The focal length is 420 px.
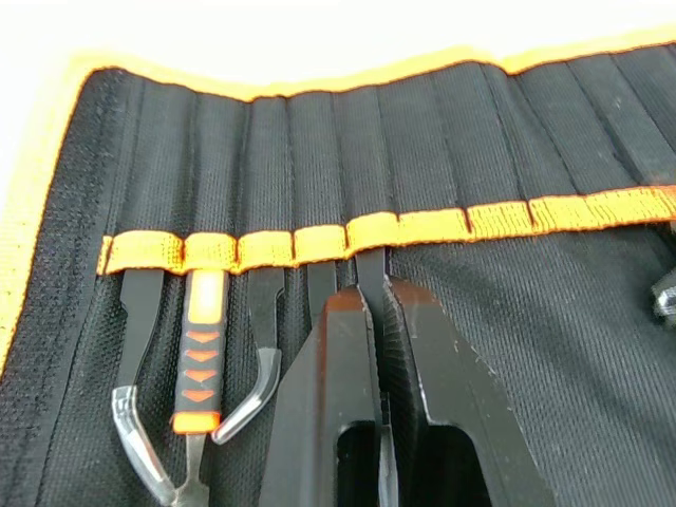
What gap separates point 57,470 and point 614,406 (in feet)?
0.38

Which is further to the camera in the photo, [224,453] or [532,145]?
[532,145]

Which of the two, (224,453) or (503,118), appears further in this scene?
(503,118)

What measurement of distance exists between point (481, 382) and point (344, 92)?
4.04 inches

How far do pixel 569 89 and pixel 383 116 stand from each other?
5.7 cm

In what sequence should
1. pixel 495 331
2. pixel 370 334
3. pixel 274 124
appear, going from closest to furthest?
pixel 370 334 → pixel 495 331 → pixel 274 124

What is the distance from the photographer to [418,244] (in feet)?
0.34

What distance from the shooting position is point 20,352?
0.306 ft

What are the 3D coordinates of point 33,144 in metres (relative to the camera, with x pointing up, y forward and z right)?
(0.031, 0.117, -0.086)

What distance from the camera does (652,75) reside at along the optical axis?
0.12m

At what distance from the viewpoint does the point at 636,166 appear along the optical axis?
0.357 feet

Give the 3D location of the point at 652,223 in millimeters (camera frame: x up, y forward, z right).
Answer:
(7, 106, 81)

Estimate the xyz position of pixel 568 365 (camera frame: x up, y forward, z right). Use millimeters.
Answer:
(-25, 92, 52)

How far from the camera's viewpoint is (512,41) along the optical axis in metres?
0.14

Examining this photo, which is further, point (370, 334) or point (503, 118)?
point (503, 118)

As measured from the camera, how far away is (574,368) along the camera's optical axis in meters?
0.09

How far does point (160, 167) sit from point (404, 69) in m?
0.08

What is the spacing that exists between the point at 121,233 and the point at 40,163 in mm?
34

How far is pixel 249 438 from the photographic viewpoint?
0.288 ft

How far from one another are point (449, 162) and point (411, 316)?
5.8 centimetres

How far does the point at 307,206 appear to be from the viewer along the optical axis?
0.367 ft

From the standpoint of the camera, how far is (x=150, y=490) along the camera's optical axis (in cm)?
8.1

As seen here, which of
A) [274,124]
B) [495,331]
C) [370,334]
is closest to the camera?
[370,334]
